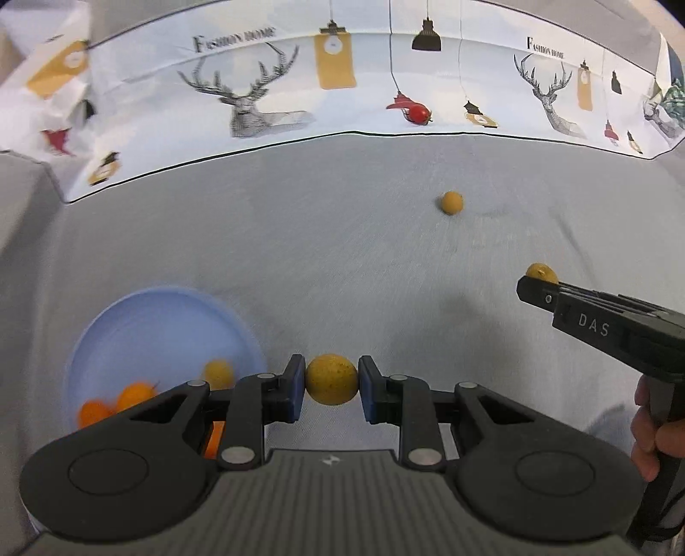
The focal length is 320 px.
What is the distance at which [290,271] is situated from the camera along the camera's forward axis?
287 millimetres

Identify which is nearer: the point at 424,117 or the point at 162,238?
the point at 162,238

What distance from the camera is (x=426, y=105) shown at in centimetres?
43.5

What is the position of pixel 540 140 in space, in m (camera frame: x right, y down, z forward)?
(0.362, -0.257, 0.433)

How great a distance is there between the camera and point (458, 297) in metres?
0.282

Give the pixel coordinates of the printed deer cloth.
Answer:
(266, 107)

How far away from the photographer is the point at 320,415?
0.744 ft

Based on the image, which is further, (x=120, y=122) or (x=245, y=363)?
(x=120, y=122)

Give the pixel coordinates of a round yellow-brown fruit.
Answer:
(332, 372)

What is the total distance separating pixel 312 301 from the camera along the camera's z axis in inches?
10.77

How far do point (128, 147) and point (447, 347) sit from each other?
19.65 inches

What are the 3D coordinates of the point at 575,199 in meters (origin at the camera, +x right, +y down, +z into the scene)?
(0.362, -0.130, 0.367)

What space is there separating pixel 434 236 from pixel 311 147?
18.8cm

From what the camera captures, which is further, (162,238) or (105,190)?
(105,190)

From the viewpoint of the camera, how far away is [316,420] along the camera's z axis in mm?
225

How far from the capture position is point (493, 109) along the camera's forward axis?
1.486ft

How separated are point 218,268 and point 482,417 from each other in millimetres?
265

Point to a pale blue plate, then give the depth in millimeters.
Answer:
[128, 316], 238 millimeters

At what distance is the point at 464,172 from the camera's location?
368 mm

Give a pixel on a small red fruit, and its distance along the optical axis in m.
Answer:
(418,113), 0.402 m

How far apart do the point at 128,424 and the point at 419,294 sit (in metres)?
0.256
